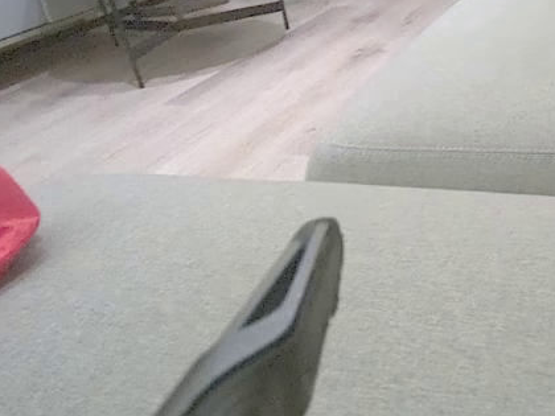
I'd like to know which is nearer the camera: the spot at pixel (272, 402) or the spot at pixel (1, 350).
a) the spot at pixel (1, 350) b) the spot at pixel (272, 402)

b

Along the optical axis, what's the offset from the spot at pixel (283, 383) to the spot at pixel (435, 148)?
a) 32.4 cm b) 18.1 cm c) 104.1 cm d) 58.1 cm

d

Distance of the spot at pixel (463, 254) from the lens?
a) 18.4 cm b) 40.2 cm c) 87.9 cm

b

What's the depth to the spot at pixel (259, 11)?
a) 560.1 cm b) 127.6 cm c) 267.4 cm

c

How much distance separates the camera from the spot at pixel (149, 57)?
a) 266.4 cm b) 2213.3 cm c) 1092.8 cm d) 539.5 cm

a

